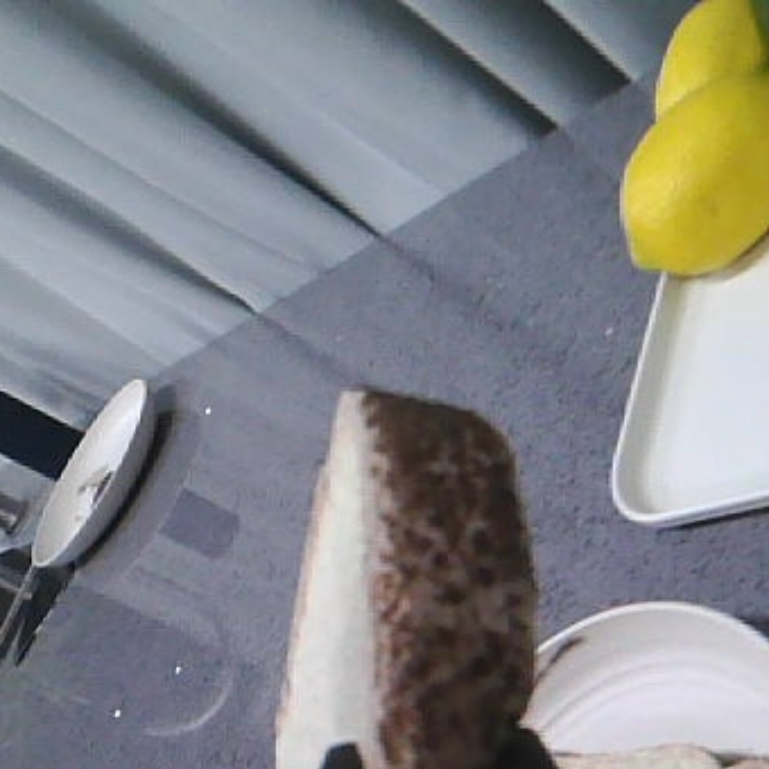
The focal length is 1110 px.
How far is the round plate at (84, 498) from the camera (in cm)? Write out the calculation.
Physical span: about 20.2 cm
Edge pixels: (44, 567), (148, 394)
Span in pixels = sqrt((148 - 44)^2 + (567 - 394)^2) = 202 px
Depth = focal length * physical span / span in pixels = 1110 * 20.2 / 202 = 111.0 cm
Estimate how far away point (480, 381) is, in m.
0.598
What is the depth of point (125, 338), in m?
1.193
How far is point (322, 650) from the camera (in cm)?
13.4
